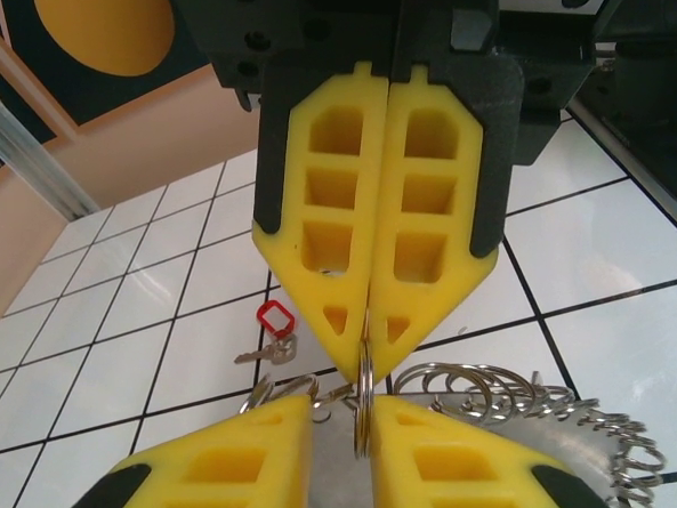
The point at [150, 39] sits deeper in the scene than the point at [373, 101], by 52.4 cm.
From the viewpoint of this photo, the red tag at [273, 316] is 37.1 cm away.
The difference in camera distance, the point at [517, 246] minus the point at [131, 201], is -35.0 cm.
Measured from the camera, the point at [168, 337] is 40.9 cm away.
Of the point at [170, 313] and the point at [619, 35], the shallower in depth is the point at [619, 35].
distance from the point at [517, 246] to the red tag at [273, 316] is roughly 19.7 cm
